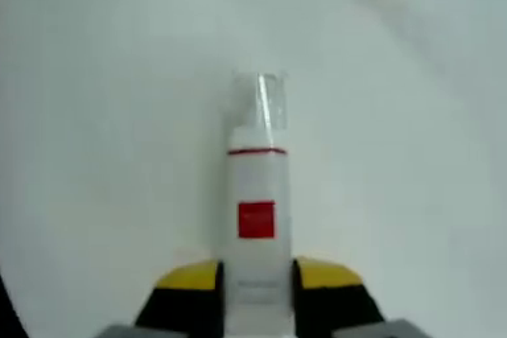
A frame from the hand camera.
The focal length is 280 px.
1. Check whether the small bottle at (259, 252) measures more than 50 millimetres from side to side. Format: JSON
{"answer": false}
2. How far should the jaws open to grab the red label at (255, 217)? [millimeters] Format: JSON
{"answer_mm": 14}
3. How much is the distance from the small bottle at (259, 252) to the red label at (255, 217)? [millimeters] Format: JSON
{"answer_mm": 15}
4. What depth would a depth sensor at the camera report for the red label at (255, 217)? [millimeters] Format: JSON
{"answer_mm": 107}
